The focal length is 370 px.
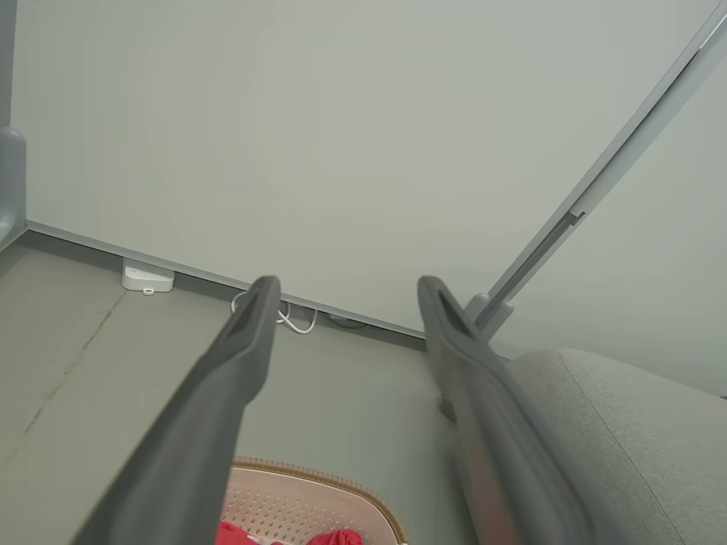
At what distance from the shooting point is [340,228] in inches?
28.86

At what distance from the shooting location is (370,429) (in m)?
0.74

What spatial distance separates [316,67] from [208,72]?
0.16 meters

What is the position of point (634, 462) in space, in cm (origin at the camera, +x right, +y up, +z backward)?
(33.2, -23.2, -44.5)

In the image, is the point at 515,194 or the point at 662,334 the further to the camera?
the point at 662,334

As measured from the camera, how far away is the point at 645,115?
26.24 inches

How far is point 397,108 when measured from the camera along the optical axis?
610 millimetres

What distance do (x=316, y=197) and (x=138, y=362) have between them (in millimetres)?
424

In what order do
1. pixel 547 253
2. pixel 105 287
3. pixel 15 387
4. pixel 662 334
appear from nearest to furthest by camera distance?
pixel 15 387
pixel 105 287
pixel 547 253
pixel 662 334

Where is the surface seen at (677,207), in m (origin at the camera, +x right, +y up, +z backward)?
(0.700, 0.144, -0.798)

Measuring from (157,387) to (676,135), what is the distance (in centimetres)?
106.4

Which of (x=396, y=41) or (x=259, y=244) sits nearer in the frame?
(x=396, y=41)

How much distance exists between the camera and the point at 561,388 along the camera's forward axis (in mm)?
554

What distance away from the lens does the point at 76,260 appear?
0.73 meters

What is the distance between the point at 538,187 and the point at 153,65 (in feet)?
2.32

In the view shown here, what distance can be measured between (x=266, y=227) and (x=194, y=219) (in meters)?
0.13

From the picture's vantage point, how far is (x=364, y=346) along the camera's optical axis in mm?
920

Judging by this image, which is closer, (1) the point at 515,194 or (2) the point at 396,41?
(2) the point at 396,41

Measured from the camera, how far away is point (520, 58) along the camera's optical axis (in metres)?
0.59

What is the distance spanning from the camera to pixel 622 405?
0.52 metres

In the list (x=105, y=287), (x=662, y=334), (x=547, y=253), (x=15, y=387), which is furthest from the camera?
(x=662, y=334)

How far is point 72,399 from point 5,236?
0.32 metres

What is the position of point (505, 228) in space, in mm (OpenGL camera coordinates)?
(302, 95, -781)
